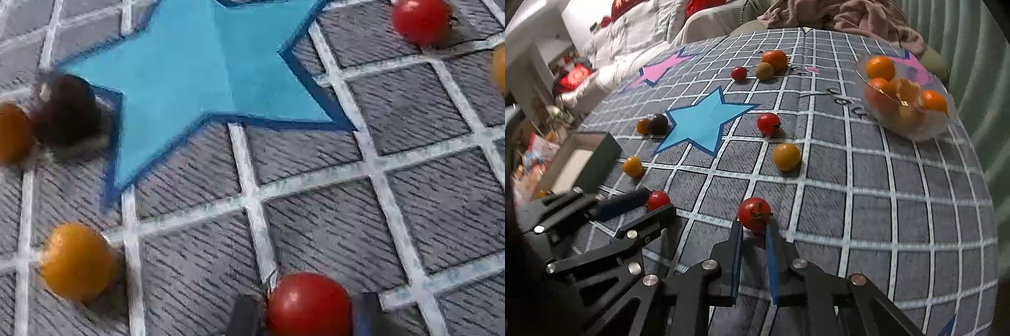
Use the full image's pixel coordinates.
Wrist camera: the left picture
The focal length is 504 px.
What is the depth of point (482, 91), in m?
0.173
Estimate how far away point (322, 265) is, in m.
0.139
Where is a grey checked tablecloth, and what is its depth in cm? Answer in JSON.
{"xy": [467, 154], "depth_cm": 15.7}
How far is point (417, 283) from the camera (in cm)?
13.4
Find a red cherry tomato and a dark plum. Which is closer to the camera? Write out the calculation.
Red cherry tomato: at (310, 313), depth ≈ 11.5 cm
Dark plum: at (68, 110), depth ≈ 16.3 cm
Comparison: 11.5 < 16.3
Closer: red cherry tomato
